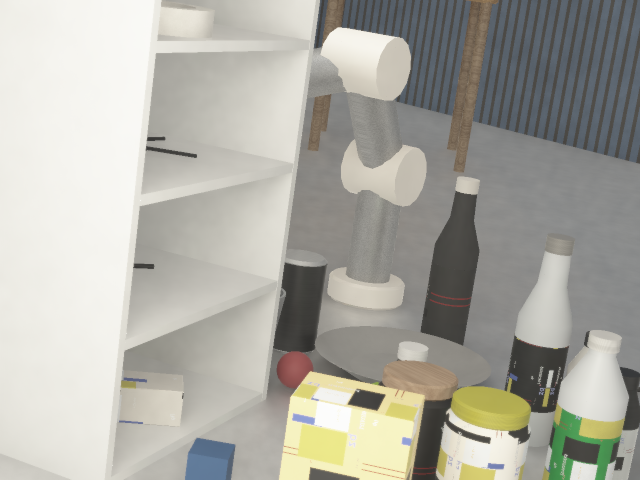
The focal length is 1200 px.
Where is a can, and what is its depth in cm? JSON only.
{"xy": [300, 301], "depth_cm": 148.2}
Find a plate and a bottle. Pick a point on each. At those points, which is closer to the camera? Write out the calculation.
Plate: at (382, 347), depth ≈ 155.7 cm
Bottle: at (589, 415), depth ≈ 110.8 cm
Comparison: 110.8 < 155.7
Closer to the camera: bottle
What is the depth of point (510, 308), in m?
1.86
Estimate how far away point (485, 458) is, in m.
1.03
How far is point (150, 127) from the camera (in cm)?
134.4
